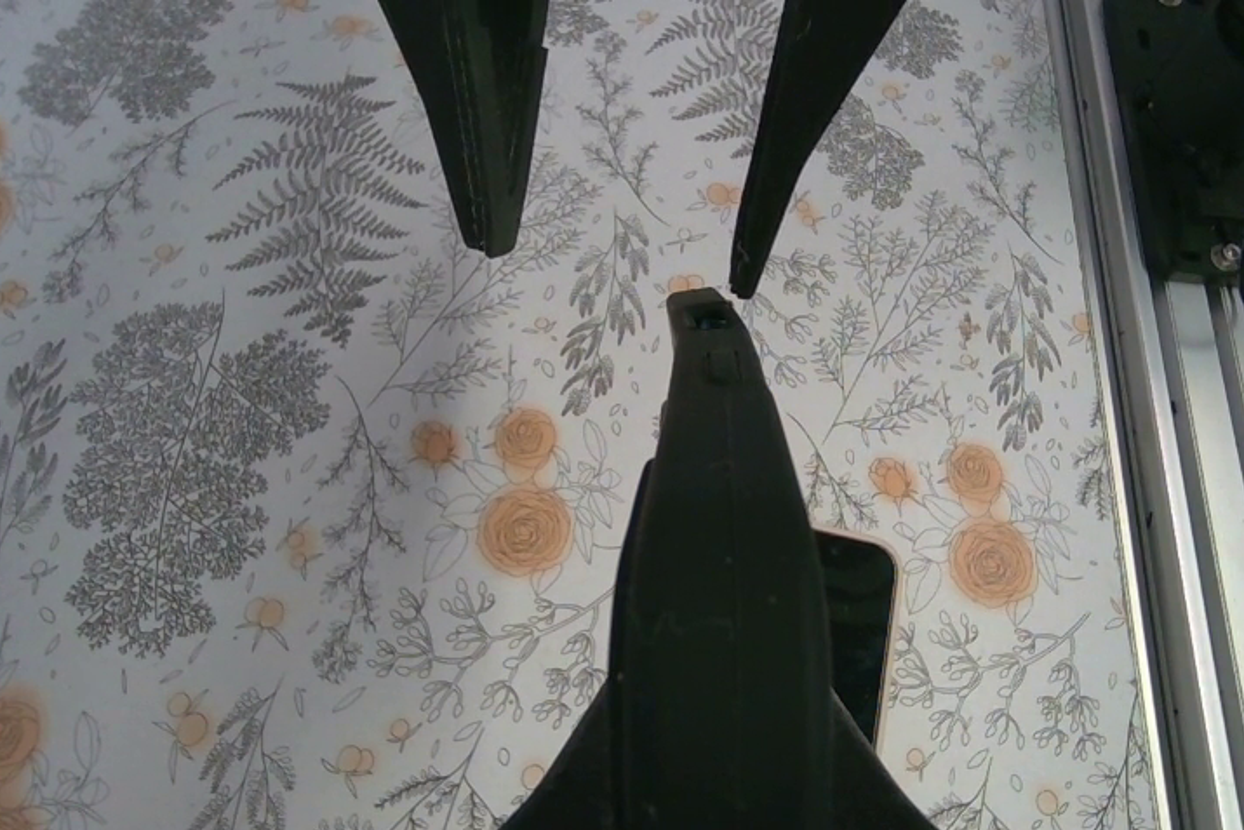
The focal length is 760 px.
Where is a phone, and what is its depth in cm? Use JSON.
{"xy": [858, 561], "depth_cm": 31.6}
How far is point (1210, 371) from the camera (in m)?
0.37
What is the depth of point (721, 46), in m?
0.42
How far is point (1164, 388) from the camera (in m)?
0.36
